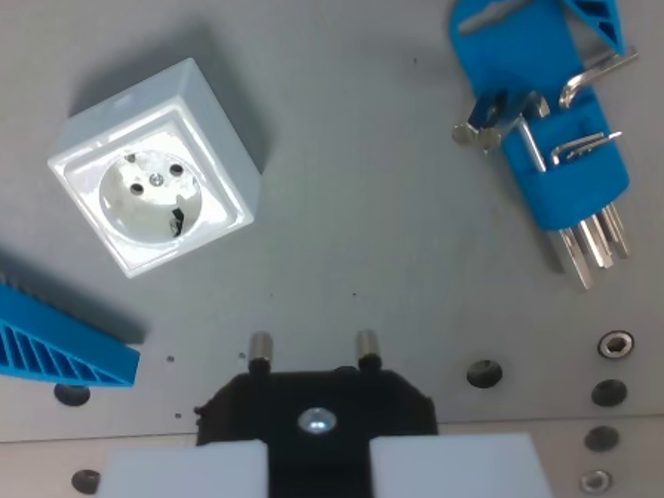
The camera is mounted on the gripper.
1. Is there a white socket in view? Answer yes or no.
Yes.
